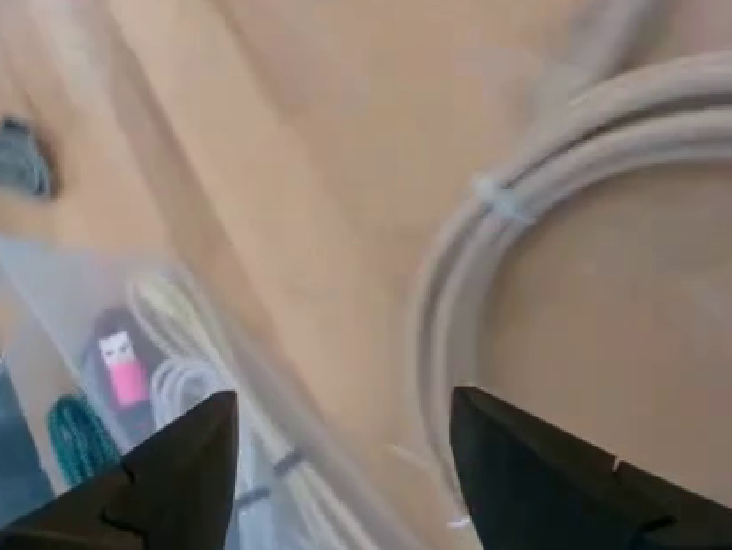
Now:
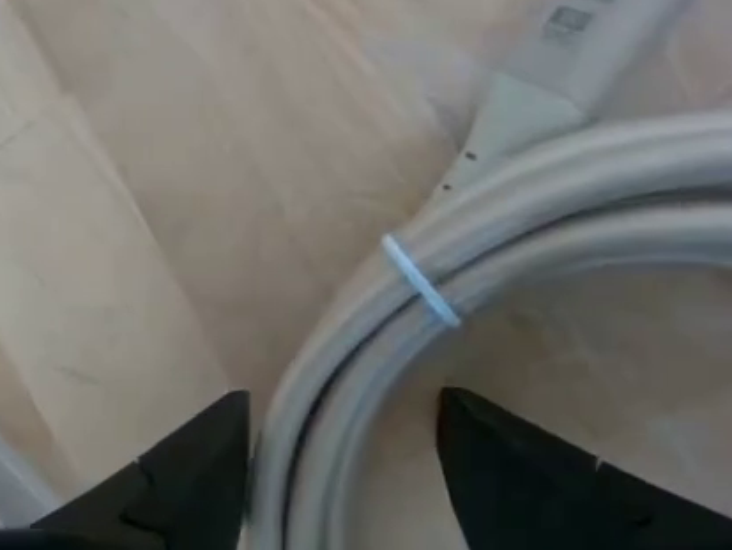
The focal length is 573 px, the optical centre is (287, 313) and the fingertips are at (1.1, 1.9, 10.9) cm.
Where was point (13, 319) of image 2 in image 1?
[256, 258]
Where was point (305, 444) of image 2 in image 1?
[433, 313]
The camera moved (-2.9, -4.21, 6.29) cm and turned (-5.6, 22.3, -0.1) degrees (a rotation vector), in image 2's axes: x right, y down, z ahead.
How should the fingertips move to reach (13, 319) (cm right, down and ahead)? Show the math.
Match in image 1: (256, 258)
Lens distortion: small
Corrected for the turn = (256, 258) rotated by (5.6, -22.3, 0.1) degrees = (12, 191)
Parallax in y = 191 − 319 = -128 px
Pixels from centre = 191 − 313 = -122 px
Depth = (focal length × move down − pixels from centre × move ahead) / parallax = (573 × (-4.21) − (-122) × 6.29) / (-128) = (-2412.33 − (-767.38)) / (-128) = -1644.95 / (-128) = 12.9 cm
Right of the camera = (x − centre x) × depth / focal length = (13 − 287) × 12.9 / 573 = -6.2 cm
Down from the camera = (y − centre y) × depth / focal length = (319 − 313) × 12.9 / 573 = 0.1 cm
From the fingertips = (right, down, depth) − fingertips = (-6.2, 0.1, 12.9) − (1.1, 1.9, 10.9) = (-7.3, -1.8, 2.0) cm
If I closed now, would that point be between the fingertips? no
